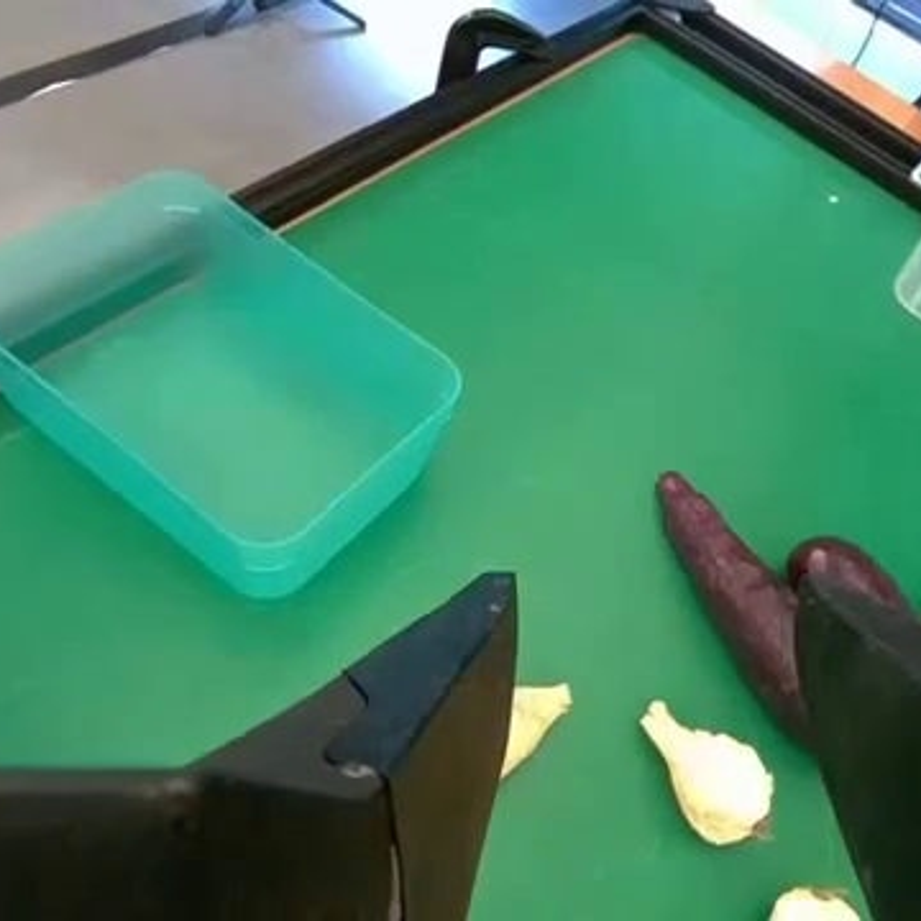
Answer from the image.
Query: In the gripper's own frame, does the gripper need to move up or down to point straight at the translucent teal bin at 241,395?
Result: down
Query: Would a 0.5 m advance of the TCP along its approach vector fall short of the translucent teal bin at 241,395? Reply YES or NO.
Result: NO
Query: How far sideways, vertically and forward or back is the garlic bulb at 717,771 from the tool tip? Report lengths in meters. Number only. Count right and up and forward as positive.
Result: 0.046, -0.179, 0.182
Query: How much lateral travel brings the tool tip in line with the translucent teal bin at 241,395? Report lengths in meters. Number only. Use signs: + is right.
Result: -0.175
